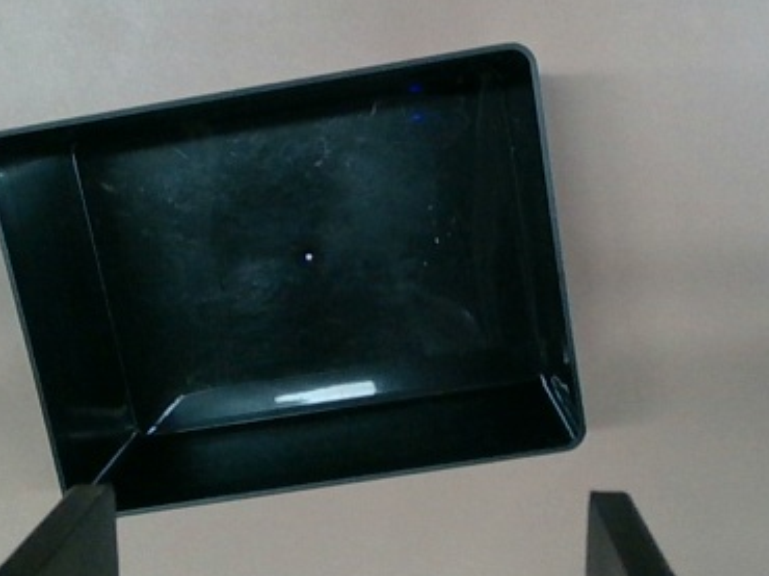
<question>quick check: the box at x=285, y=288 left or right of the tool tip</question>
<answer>left</answer>
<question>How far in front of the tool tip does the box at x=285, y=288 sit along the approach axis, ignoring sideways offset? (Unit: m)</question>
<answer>0.398</answer>
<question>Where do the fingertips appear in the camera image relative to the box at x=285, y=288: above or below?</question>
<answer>below</answer>
